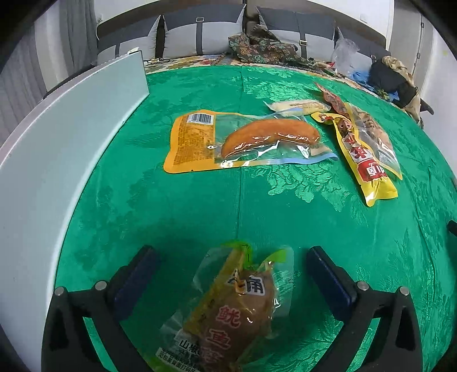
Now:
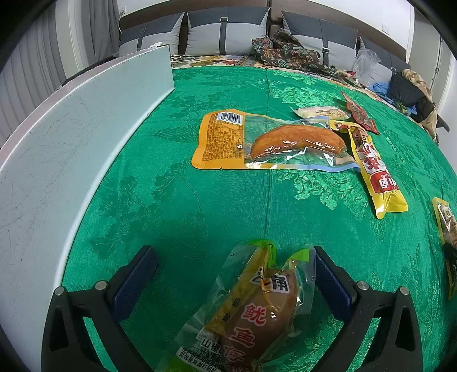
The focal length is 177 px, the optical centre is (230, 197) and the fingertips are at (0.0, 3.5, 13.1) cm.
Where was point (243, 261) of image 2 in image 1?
[219, 263]
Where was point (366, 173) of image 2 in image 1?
[354, 162]
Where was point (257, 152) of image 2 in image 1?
[227, 151]
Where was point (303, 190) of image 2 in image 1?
[277, 185]
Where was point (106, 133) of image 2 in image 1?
[82, 146]
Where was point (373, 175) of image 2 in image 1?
[360, 164]
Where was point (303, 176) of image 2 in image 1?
[277, 171]
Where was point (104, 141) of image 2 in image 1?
[81, 154]
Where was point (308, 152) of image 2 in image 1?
[281, 146]
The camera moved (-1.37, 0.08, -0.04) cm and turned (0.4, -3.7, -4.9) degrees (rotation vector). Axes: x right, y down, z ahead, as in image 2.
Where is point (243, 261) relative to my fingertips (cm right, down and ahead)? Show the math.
Match in image 1: (219, 263)
Lens distortion: too large to triangulate
Depth ≈ 10.9 cm
Right of the camera ≈ 0.8 cm
Down from the camera ≈ 4.2 cm
Offset = (right, down, depth) - fingertips = (0.8, 4.2, 10.9) - (0.0, 3.5, 13.1) = (0.8, 0.7, -2.2) cm
Between the fingers? yes
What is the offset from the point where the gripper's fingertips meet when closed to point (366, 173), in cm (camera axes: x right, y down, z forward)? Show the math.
Match in image 1: (354, 162)
Lens distortion: too large to triangulate
Depth ≈ 14.3 cm
Right of the camera ≈ 14.2 cm
Down from the camera ≈ -2.5 cm
Offset = (right, down, depth) - fingertips = (14.2, -2.5, 14.3) - (0.0, 3.5, 13.1) = (14.2, -6.0, 1.2) cm
Between the fingers? no
